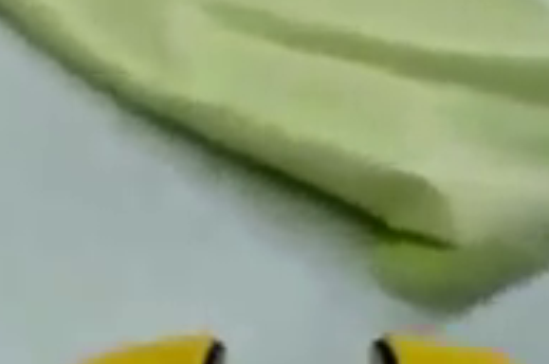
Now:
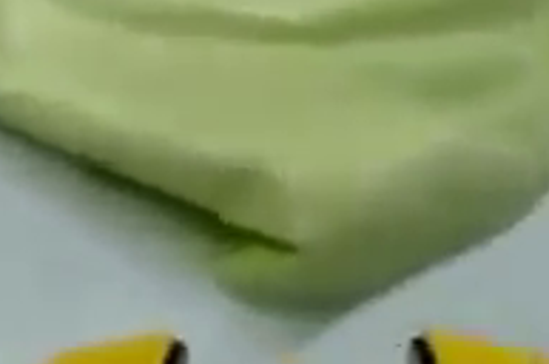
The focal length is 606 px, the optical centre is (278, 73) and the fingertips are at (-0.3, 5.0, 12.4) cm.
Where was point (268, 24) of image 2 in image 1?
[400, 47]
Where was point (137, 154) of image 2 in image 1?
[315, 163]
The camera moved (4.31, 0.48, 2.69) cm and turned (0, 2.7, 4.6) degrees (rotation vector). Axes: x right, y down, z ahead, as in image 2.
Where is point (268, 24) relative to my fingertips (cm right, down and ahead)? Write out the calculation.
Match in image 1: (400, 47)
Lens distortion: small
Without the rotation = (400, 47) rotated by (0, -2.7, -4.6) degrees = (368, 39)
Shift in x = 368 − 268 = 100 px
Pixels from centre = 368 − 278 = 90 px
Depth = (focal length × move right − pixels from centre × move ahead) ÷ shift = (606 × 4.31 − 90 × 2.69) ÷ 100 = (2611.86 − 242.1) ÷ 100 = 2369.76 ÷ 100 = 23.7 cm
Right of the camera = (x − centre x) × depth ÷ focal length = (268 − 278) × 23.7 ÷ 606 = -0.4 cm
Down from the camera = (y − centre y) × depth ÷ focal length = (24 − 73) × 23.7 ÷ 606 = -1.9 cm
Offset = (right, down, depth) − fingertips = (-0.4, -1.9, 23.7) − (-0.3, 5.0, 12.4) = (-0.1, -6.9, 11.3) cm
Would the fingertips close on that exact spot? no
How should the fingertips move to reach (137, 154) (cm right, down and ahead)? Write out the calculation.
Match in image 1: (315, 163)
Lens distortion: small
Without the rotation = (315, 163) rotated by (0, -2.7, -4.6) degrees = (294, 161)
Shift in x = 294 − 137 = 157 px
Pixels from centre = 294 − 278 = 16 px
Depth = (focal length × move right − pixels from centre × move ahead) ÷ shift = (606 × 4.31 − 16 × 2.69) ÷ 157 = (2611.86 − 43.04) ÷ 157 = 2568.82 ÷ 157 = 16.4 cm
Right of the camera = (x − centre x) × depth ÷ focal length = (137 − 278) × 16.4 ÷ 606 = -3.8 cm
Down from the camera = (y − centre y) × depth ÷ focal length = (154 − 73) × 16.4 ÷ 606 = 2.2 cm
Offset = (right, down, depth) − fingertips = (-3.8, 2.2, 16.4) − (-0.3, 5.0, 12.4) = (-3.5, -2.8, 4.0) cm
Would the fingertips close on that exact spot? no
